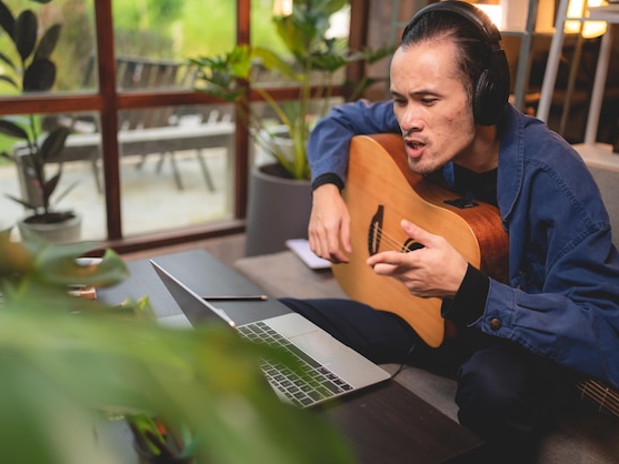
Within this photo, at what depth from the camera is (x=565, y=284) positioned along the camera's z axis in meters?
1.12

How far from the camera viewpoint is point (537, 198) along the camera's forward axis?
1198 mm

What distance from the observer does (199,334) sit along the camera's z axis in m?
0.27

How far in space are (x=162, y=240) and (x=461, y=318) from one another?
183 centimetres

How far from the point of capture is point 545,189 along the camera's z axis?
1188mm

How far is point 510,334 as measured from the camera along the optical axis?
1090 millimetres

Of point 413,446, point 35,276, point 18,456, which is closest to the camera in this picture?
point 18,456

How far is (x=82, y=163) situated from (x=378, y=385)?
1893 millimetres

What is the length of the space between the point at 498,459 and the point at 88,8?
2.15m

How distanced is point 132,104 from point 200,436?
2.42 m

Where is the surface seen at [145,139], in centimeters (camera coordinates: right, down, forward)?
(-73, -41, 262)

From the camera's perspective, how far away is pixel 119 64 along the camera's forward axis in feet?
8.00

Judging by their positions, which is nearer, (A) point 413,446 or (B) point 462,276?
(A) point 413,446

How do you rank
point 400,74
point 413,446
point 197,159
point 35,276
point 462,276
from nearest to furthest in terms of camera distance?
point 35,276 < point 413,446 < point 462,276 < point 400,74 < point 197,159

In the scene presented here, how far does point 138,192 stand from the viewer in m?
2.70

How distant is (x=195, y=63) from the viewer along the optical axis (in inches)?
89.5

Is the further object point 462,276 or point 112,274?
point 462,276

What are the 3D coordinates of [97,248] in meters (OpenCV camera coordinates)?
(-0.17, 0.01, 0.46)

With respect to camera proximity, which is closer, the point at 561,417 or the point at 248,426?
the point at 248,426

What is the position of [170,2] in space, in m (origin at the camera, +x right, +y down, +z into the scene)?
(-0.62, -1.02, 2.61)

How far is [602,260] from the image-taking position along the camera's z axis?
1.08 metres

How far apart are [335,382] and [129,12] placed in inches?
79.3

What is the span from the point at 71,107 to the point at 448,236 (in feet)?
5.48
